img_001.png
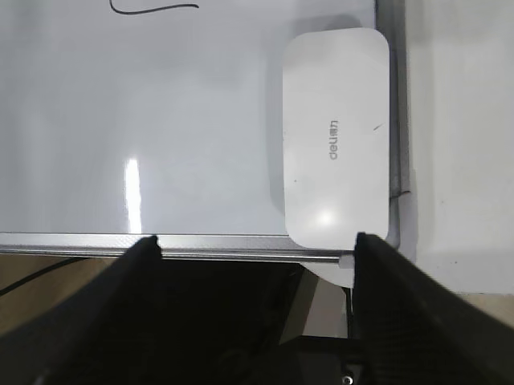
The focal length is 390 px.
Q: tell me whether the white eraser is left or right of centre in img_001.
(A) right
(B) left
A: A
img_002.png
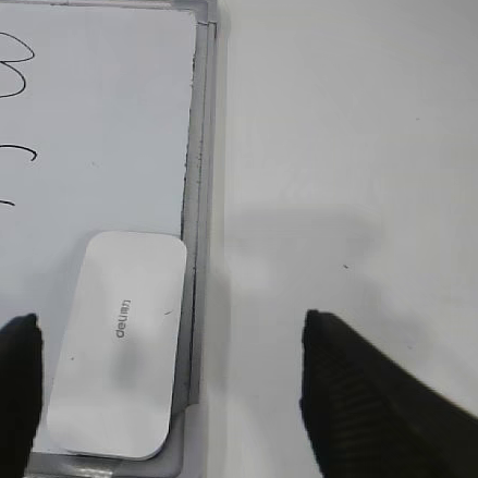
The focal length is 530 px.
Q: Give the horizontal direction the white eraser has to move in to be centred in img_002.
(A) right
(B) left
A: A
